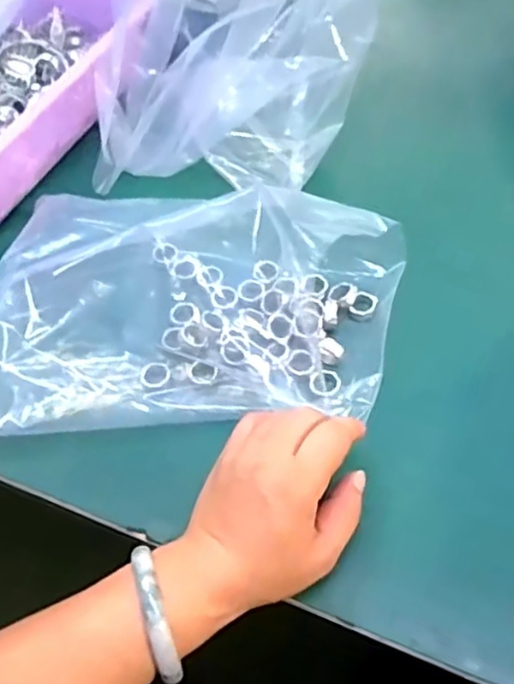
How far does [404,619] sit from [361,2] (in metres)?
0.396

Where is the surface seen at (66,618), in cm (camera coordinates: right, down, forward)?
(-9.3, 13.5, 32.0)

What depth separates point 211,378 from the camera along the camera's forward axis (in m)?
0.437

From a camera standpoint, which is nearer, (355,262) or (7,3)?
(355,262)

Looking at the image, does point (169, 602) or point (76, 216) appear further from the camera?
point (76, 216)

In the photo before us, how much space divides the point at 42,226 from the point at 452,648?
1.289ft

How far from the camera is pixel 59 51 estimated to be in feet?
1.949

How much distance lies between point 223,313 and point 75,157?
23.2 centimetres

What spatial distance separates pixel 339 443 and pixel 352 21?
11.69 inches

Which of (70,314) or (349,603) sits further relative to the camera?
(70,314)

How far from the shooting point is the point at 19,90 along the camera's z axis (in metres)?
0.574

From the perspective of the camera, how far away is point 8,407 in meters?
0.425

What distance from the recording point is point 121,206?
1.692ft

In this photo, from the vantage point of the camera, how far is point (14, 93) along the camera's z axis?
570mm

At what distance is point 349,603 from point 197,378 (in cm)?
17.1

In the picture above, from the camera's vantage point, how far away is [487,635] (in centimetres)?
34.2

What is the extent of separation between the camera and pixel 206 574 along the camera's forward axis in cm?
32.8

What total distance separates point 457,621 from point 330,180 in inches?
13.47

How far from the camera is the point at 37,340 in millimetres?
458

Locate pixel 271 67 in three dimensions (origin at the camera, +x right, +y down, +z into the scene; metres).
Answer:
(0.010, -0.199, 0.469)

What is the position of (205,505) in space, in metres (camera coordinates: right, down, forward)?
(-0.028, 0.089, 0.354)

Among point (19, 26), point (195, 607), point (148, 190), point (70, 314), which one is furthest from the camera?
point (19, 26)

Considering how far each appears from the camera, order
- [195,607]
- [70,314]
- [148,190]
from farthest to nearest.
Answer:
[148,190]
[70,314]
[195,607]
